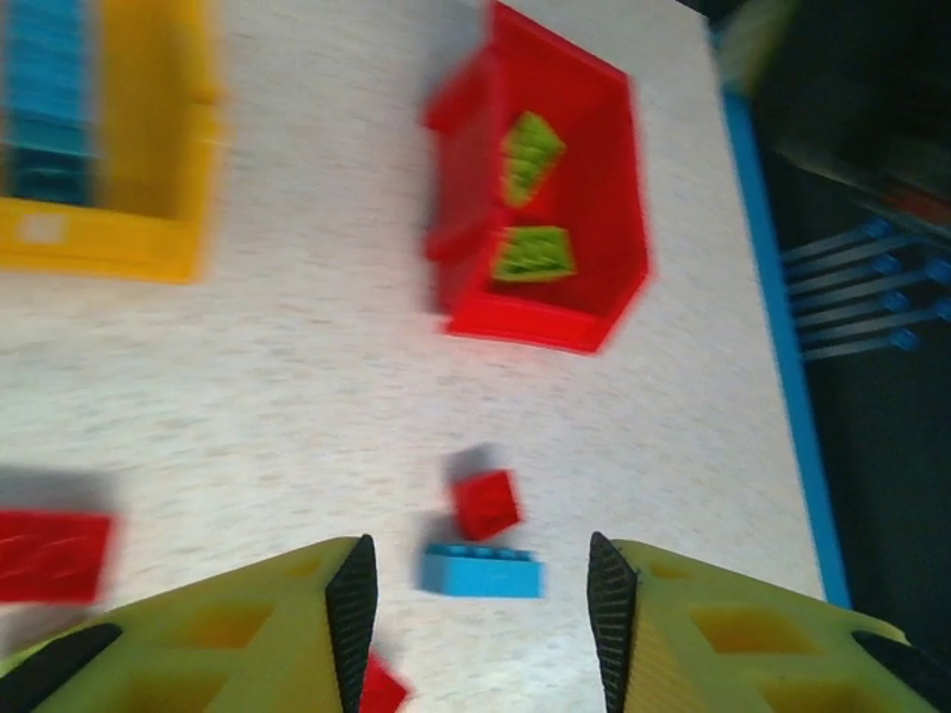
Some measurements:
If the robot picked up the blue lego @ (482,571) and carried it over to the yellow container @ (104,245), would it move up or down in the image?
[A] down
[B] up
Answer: B
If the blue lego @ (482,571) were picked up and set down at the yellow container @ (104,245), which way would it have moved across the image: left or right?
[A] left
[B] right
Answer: A
